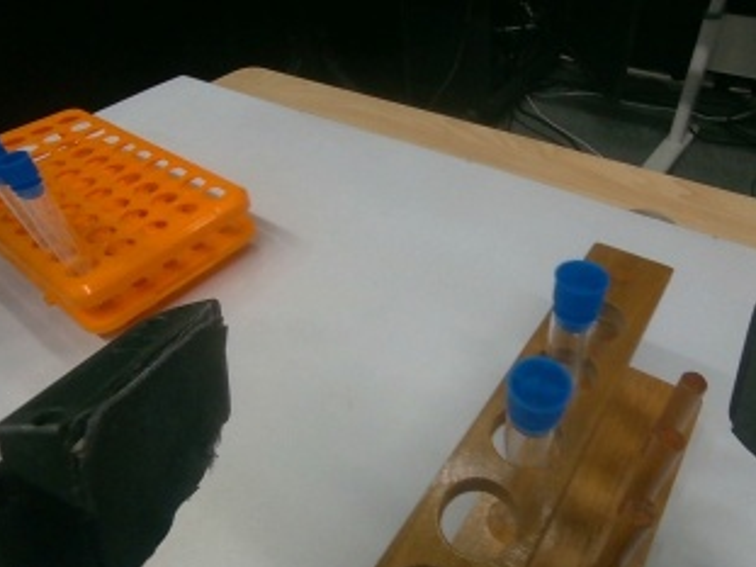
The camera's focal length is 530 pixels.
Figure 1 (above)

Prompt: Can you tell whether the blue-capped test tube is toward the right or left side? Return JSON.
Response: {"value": "left"}

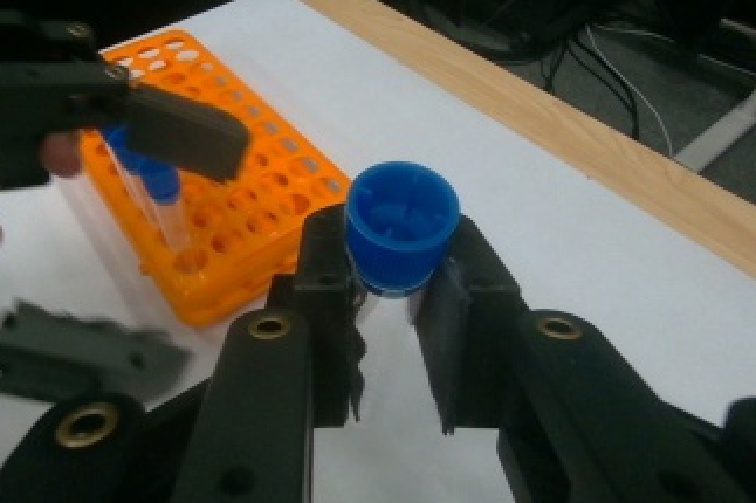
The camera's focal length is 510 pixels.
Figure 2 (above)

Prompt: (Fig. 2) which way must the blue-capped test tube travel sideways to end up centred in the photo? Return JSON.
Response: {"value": "right"}

